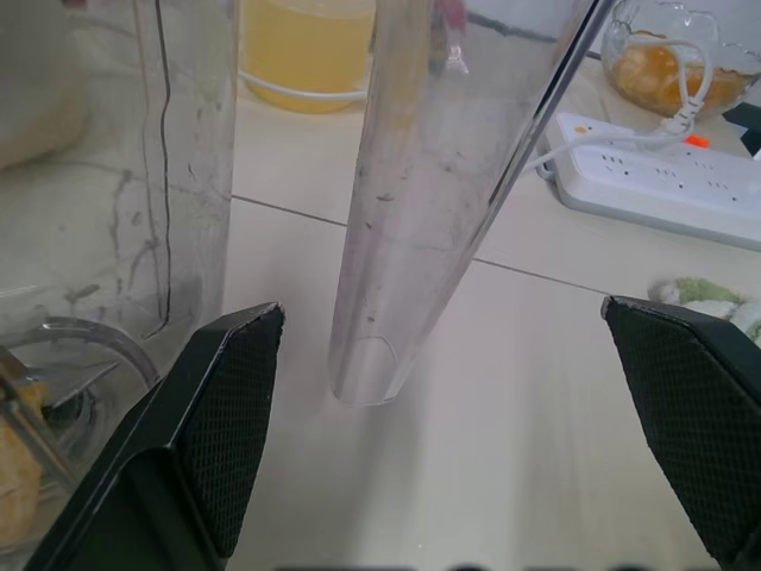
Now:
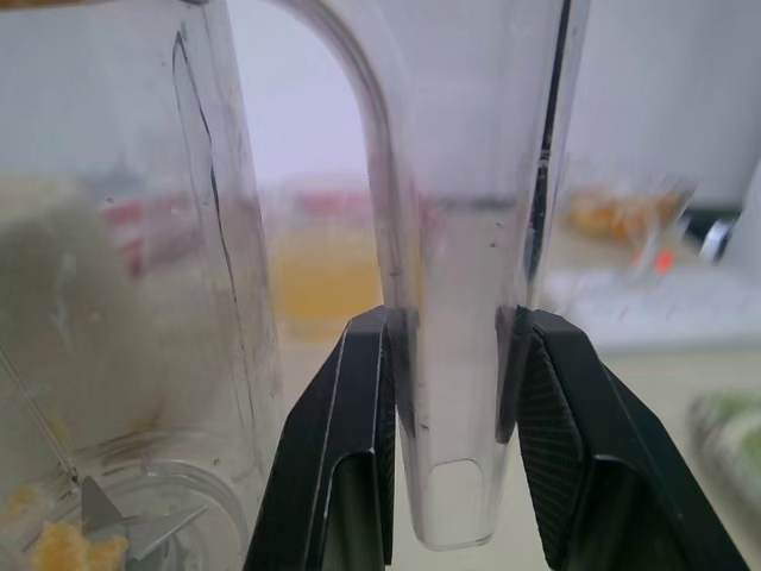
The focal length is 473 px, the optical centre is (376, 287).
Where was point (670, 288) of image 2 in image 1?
[692, 165]
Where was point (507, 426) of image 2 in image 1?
on the gripper
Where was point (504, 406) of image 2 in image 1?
on the gripper
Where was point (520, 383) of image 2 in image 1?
on the gripper
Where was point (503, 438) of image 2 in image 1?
on the gripper
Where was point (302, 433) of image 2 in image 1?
on the gripper
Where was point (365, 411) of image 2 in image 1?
on the gripper
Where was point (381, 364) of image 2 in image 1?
on the gripper
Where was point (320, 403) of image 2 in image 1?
on the gripper
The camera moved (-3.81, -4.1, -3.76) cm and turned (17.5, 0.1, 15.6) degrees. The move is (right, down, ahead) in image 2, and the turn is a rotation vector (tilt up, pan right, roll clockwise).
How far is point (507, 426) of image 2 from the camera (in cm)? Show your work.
Same point in image 1: it moves with the camera, so can't triangulate
Depth by eye ≈ 8.8 cm
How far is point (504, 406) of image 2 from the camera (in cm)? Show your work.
Same point in image 1: it moves with the camera, so can't triangulate
Depth by eye ≈ 8.4 cm
